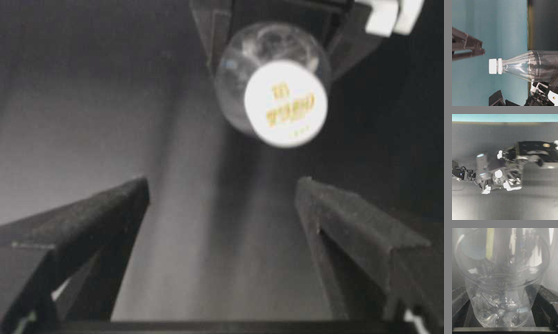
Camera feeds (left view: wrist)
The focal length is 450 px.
Give an estimate of the distance between the spot at pixel (201, 269) and the bottle at pixel (239, 62). Roughly is fine.
=> That's roughly 9 inches.
Which is more close to camera, the cap at pixel (285, 103) or the spot at pixel (158, 125)?
=> The cap at pixel (285, 103) sits closer.
Could you tell me how far apart the cap at pixel (285, 103) and the spot at pixel (396, 262) really are? Roughly is fine.
=> I get 4 inches.
